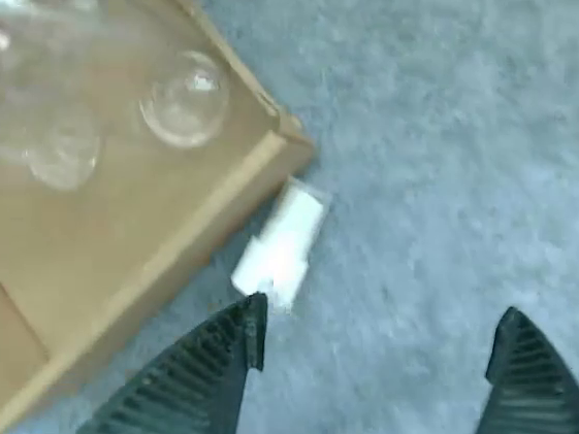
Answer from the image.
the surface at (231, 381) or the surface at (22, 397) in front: the surface at (231, 381)
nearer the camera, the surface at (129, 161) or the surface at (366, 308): the surface at (366, 308)
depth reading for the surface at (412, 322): 158 millimeters
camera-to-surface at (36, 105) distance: 208 millimeters
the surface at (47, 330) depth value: 209 millimeters
